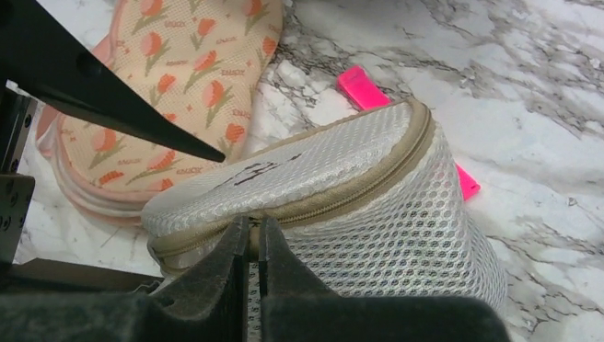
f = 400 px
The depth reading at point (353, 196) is 0.15 metres.
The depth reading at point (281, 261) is 0.10 metres.
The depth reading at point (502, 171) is 0.34 metres.
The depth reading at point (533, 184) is 0.33 metres.
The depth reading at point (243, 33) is 0.40 metres.
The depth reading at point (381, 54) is 0.41 metres.
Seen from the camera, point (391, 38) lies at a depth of 0.42 metres.
